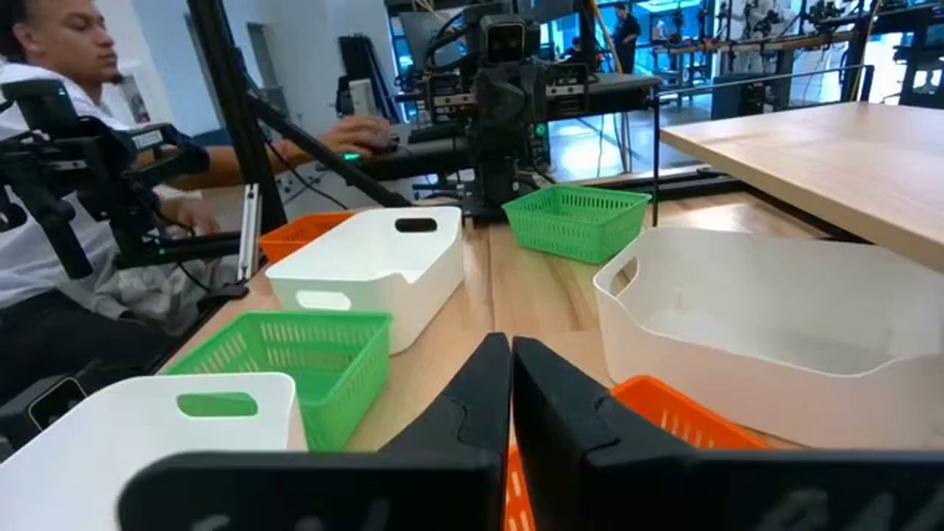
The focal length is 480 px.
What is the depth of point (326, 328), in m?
0.406
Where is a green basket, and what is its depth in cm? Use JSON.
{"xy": [326, 347], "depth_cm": 41.2}
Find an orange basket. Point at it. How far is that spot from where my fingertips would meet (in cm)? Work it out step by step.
Where the fingertips would meet: pixel (516, 349), depth: about 10.9 cm
Orange basket: pixel (280, 244), depth: about 64.5 cm
Forward = object depth - fingertip depth = 64.5 - 10.9 = 53.6 cm
Right of the fingertips: about -26.5 cm
Down from the fingertips: about -5.1 cm
Straight-line distance = sqrt(forward^2 + right^2 + down^2) = sqrt(53.6^2 + (-26.5)^2 + (-5.1)^2) = 60.0 cm
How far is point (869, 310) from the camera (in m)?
0.353
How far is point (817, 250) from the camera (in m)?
0.363
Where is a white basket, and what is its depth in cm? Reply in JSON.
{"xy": [785, 326], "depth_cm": 39.3}
